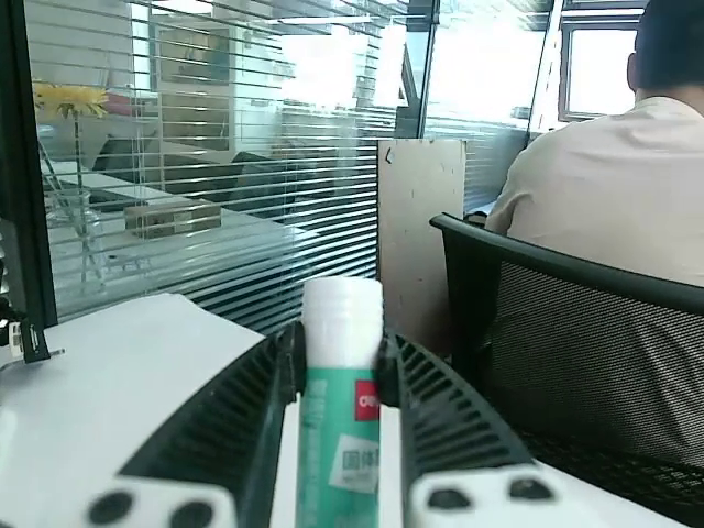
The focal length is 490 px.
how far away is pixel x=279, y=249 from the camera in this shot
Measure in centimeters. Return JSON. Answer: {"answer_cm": 106.9}
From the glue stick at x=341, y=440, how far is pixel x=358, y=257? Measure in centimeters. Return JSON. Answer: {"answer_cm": 115.0}
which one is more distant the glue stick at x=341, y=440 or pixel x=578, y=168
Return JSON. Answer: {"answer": "pixel x=578, y=168"}
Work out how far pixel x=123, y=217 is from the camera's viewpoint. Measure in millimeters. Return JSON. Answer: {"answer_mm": 802}
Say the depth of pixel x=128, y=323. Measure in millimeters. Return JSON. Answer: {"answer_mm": 711}
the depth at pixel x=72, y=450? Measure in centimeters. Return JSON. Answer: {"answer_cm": 45.7}
